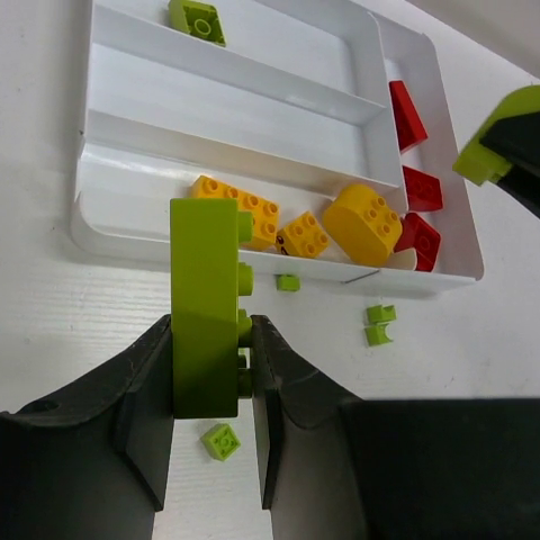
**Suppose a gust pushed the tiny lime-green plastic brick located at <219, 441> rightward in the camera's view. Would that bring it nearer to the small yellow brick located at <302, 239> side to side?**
Yes

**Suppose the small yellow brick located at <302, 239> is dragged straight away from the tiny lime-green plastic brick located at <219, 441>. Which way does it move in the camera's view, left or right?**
Right

